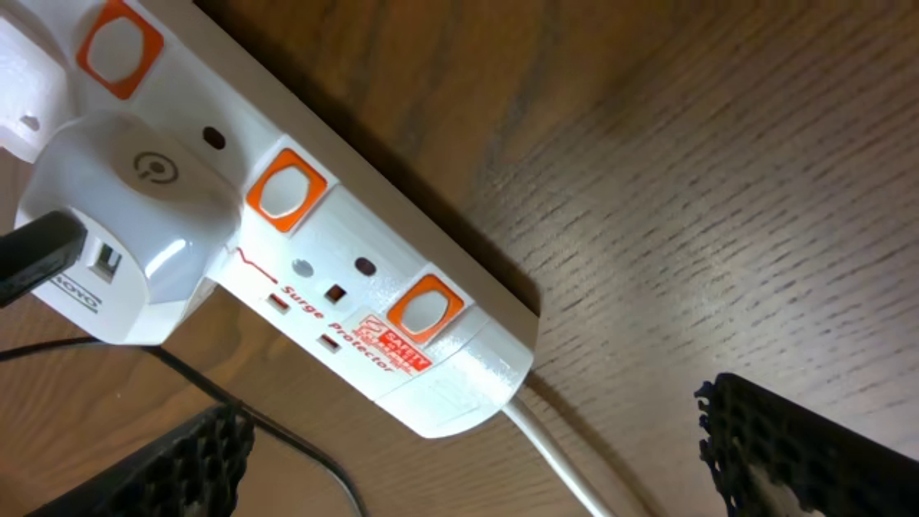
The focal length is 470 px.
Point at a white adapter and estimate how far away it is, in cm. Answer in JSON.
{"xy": [218, 193], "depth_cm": 11.8}
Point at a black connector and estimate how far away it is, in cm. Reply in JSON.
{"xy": [43, 246], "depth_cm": 9.9}
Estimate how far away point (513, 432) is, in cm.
20.8
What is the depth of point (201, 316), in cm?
21.9
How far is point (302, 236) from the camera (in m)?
0.137
